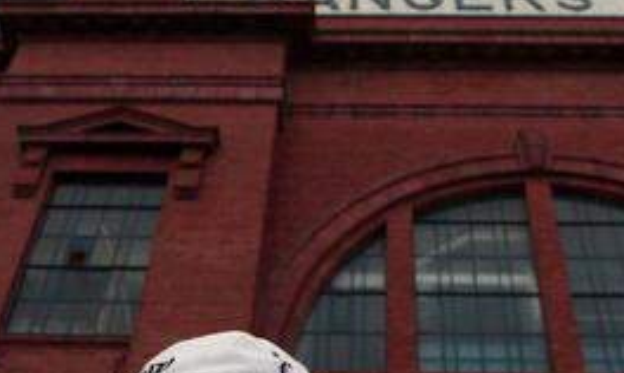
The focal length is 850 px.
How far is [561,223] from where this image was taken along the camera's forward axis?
47.7ft

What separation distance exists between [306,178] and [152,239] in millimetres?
2900

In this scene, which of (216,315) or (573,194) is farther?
(573,194)

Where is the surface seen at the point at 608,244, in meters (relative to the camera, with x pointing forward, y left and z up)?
(14.22, -5.13, -1.00)

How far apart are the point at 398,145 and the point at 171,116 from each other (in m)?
4.08

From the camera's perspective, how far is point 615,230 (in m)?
14.4

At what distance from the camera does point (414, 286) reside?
13.5m

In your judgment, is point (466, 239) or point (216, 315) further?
point (466, 239)

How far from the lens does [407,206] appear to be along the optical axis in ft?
48.0

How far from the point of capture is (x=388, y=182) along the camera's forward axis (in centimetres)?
1485

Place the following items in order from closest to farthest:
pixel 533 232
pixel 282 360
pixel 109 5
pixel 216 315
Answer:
pixel 282 360, pixel 216 315, pixel 533 232, pixel 109 5

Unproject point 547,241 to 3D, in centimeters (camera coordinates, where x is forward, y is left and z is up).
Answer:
(1390, -395, -93)

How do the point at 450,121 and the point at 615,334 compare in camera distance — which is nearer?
the point at 615,334

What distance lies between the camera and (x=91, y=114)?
50.4ft

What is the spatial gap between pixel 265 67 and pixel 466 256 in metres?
5.17

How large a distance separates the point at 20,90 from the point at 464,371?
9.43 m

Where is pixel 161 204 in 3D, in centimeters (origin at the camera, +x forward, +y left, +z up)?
(1441, 246, -31)

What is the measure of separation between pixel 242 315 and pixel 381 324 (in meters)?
2.40

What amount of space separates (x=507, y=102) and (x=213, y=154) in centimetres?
568

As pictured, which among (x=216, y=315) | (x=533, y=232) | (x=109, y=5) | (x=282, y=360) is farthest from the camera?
(x=109, y=5)

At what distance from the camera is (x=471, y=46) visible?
16.6 m

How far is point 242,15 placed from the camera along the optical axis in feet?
54.3

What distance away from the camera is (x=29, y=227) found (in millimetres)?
13880
